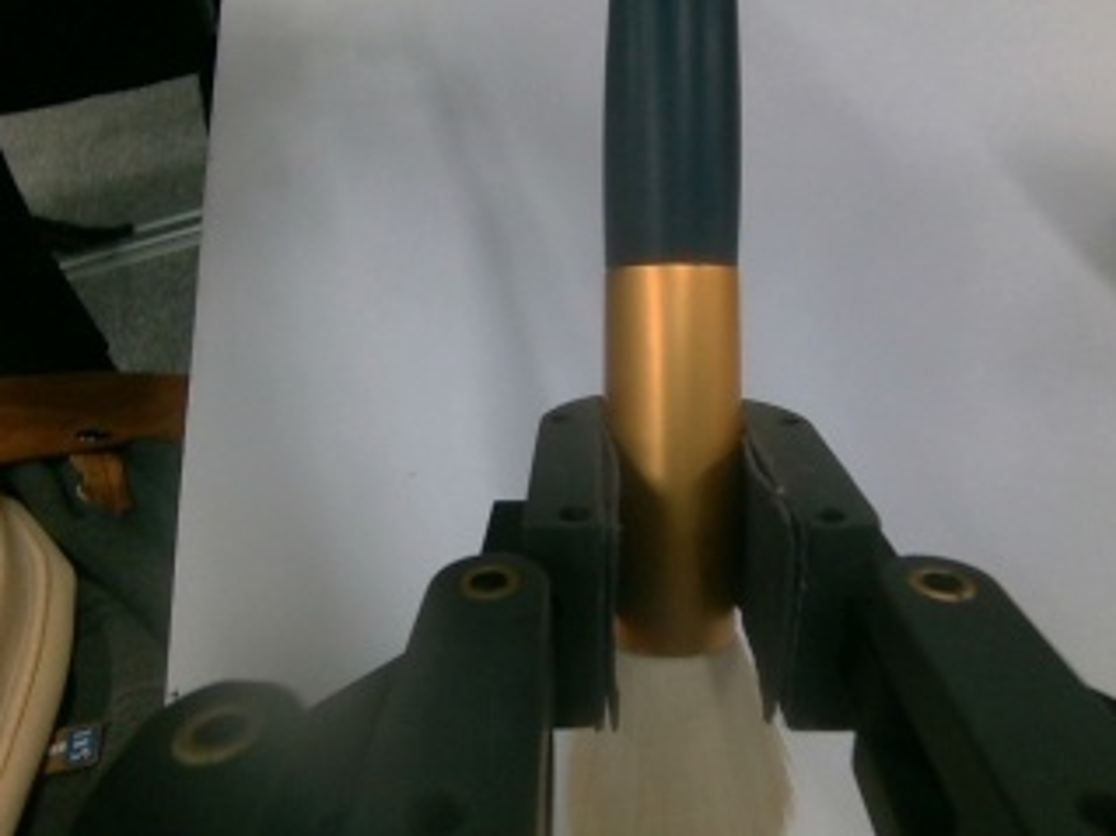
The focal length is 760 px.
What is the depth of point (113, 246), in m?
1.265
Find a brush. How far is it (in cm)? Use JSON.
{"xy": [669, 61], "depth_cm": 7.3}
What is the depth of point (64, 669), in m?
0.247
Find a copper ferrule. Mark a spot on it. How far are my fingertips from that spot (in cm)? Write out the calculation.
Where the fingertips would meet: pixel (660, 459), depth ≈ 11.2 cm
Copper ferrule: pixel (669, 302), depth ≈ 7.6 cm
Forward = object depth − fingertip depth = 7.6 − 11.2 = -3.6 cm
Right of the fingertips ≈ -0.2 cm
Down from the fingertips ≈ -1.8 cm
Straight-line distance = √(forward² + right² + down²) = √((-3.6)² + (-0.2)² + (-1.8)²) = 4.0 cm
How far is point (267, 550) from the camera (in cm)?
19.8
